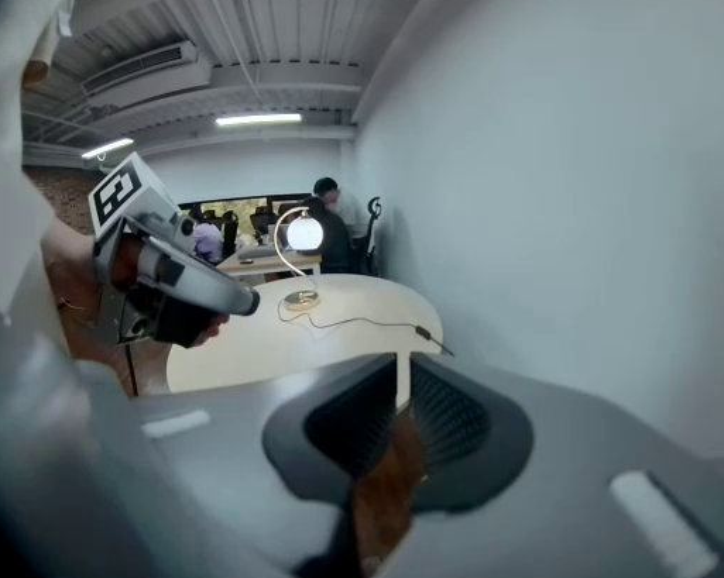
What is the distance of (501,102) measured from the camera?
528 millimetres

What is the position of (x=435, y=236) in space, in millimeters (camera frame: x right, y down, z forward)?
(457, -327, 1245)

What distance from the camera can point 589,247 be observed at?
1.297ft

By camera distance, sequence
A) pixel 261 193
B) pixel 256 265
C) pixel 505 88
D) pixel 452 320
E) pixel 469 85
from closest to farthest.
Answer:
pixel 505 88 → pixel 469 85 → pixel 452 320 → pixel 256 265 → pixel 261 193

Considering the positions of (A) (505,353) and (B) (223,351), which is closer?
(B) (223,351)

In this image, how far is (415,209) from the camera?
4.713 ft

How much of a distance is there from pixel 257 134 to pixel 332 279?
3194mm

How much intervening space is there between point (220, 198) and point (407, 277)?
3.735 m

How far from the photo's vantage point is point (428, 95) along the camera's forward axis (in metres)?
0.965

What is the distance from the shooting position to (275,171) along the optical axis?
343.7cm

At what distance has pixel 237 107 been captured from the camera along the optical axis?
8.146ft

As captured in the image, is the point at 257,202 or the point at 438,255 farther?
the point at 257,202

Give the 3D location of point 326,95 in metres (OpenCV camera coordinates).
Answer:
(-0.665, -2.883, 2.452)

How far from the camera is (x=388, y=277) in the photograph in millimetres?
2282

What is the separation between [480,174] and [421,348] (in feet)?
2.598

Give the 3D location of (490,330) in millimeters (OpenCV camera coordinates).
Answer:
(599, 218, 905)

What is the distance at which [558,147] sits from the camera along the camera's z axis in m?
0.395

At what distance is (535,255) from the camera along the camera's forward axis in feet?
1.957

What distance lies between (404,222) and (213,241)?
7.494ft

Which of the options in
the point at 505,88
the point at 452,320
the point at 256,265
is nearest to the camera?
the point at 505,88

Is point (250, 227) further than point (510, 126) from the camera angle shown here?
Yes

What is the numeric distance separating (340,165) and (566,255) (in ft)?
13.112

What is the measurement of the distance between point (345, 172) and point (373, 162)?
141.7cm
